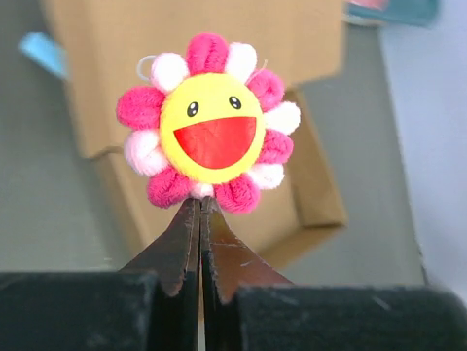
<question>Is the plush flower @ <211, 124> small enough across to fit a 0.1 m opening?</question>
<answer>Yes.</answer>
